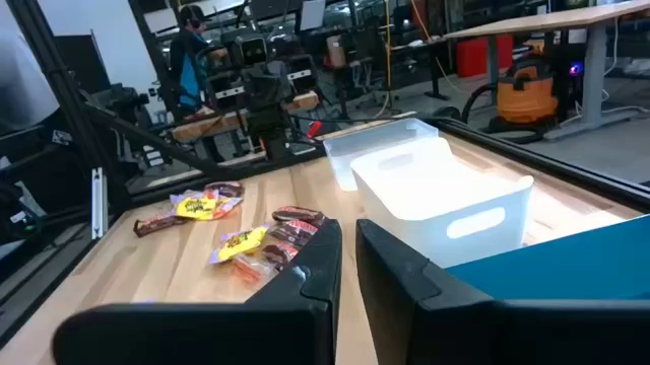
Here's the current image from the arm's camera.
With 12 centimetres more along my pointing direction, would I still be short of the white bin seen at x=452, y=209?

Yes

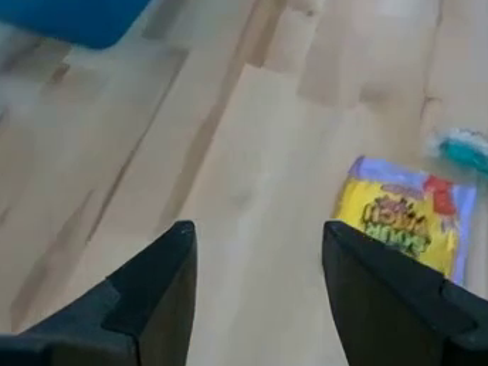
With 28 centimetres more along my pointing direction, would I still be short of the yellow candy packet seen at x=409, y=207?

No

